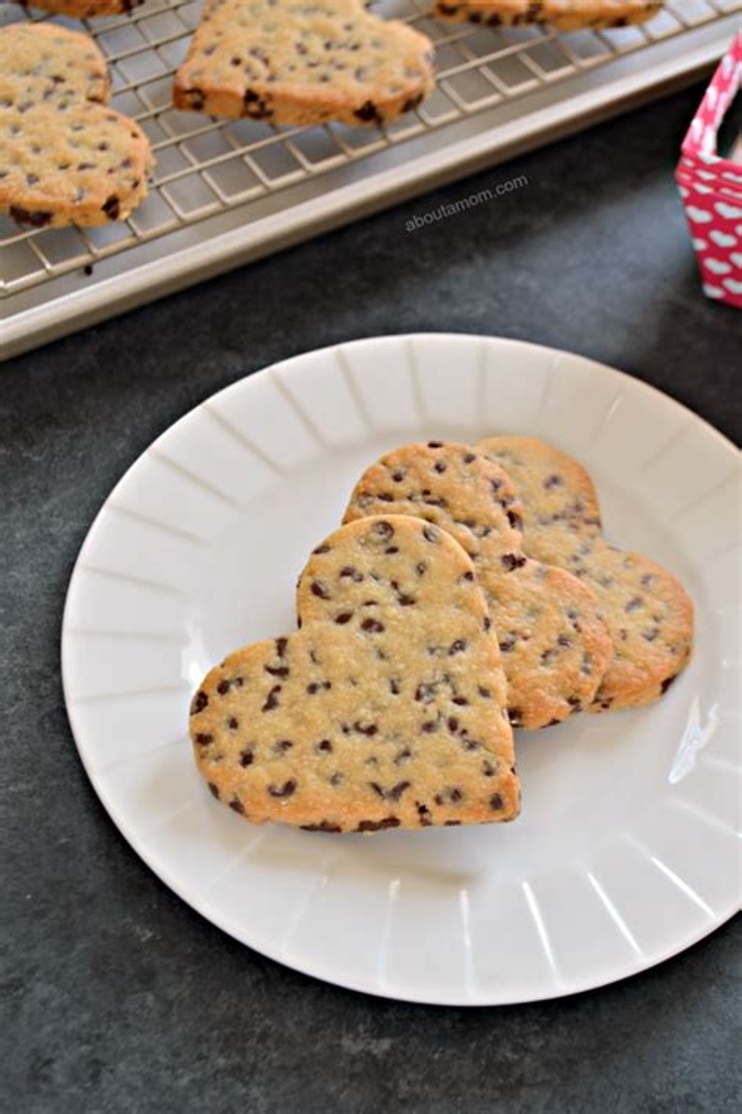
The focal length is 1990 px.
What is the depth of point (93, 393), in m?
0.615
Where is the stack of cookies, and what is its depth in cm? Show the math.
Pixel: (440, 643)
Edges: (215, 794), (600, 540)
Apparent size = sqrt((600 - 215)**2 + (794 - 540)**2) = 461 px
Physical size ~ 12.3 cm
Depth = focal length * physical size / apparent size = 1990 * 12.3 / 461 = 53.1 cm
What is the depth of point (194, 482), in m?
0.581
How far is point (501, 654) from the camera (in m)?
0.533
